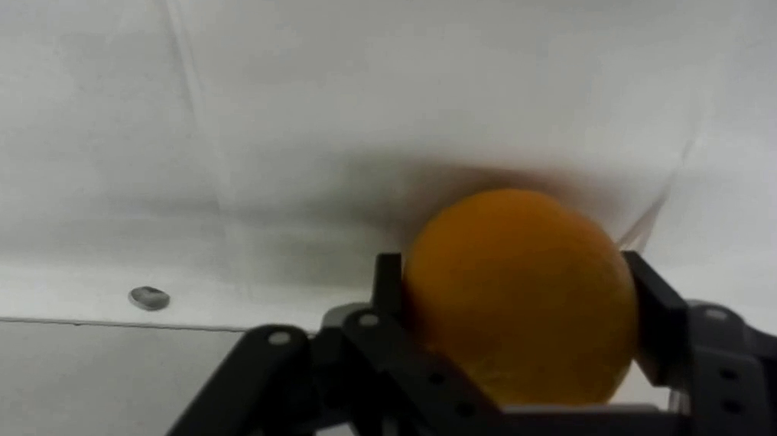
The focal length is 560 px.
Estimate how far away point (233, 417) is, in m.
0.092
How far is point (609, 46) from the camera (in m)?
0.131
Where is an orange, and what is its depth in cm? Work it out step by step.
Position in the image: (518, 280)
Edges: (409, 298), (635, 296)
Apparent size = √((635 − 409)² + (298 − 296)²) = 226 px
True size ≈ 5.6 cm
Distance from the camera = focal length × true size ÷ apparent size = 560 × 5.6 ÷ 226 = 13.9 cm
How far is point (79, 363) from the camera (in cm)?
18.2
